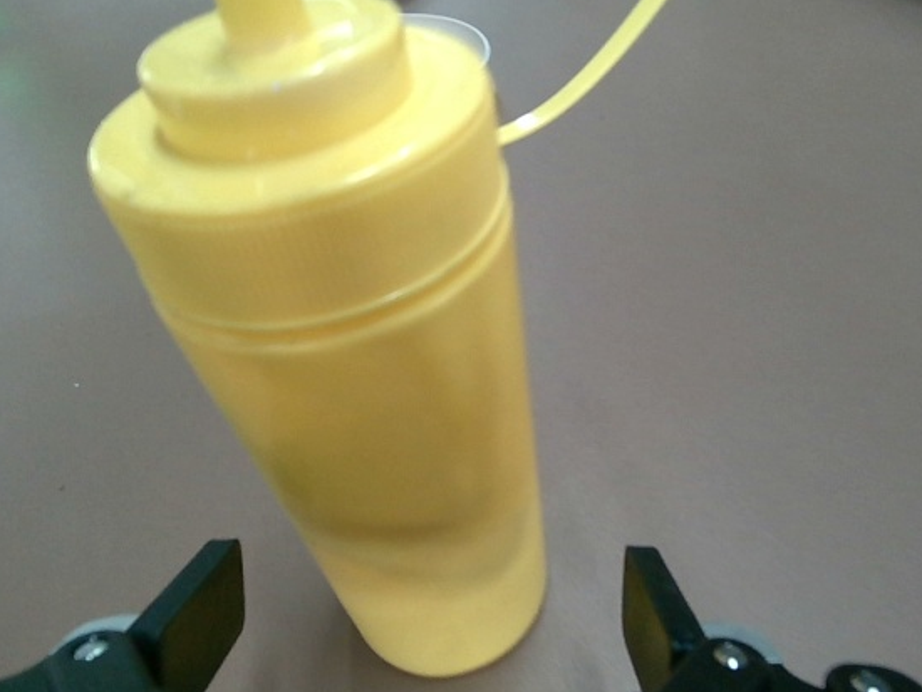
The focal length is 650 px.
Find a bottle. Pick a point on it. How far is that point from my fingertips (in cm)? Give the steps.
Where the fingertips would meet: pixel (439, 560), depth ≈ 16.4 cm
Bottle: pixel (300, 175), depth ≈ 8.0 cm
Ahead = object depth - fingertip depth = 8.0 - 16.4 = -8.4 cm
Right of the fingertips ≈ -1.1 cm
Down from the fingertips ≈ -7.8 cm
Total distance = √(ahead² + right² + down²) = √((-8.4)² + (-1.1)² + (-7.8)²) = 11.5 cm
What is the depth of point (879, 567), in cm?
19.5
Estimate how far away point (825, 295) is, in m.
0.277
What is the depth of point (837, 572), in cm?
19.6
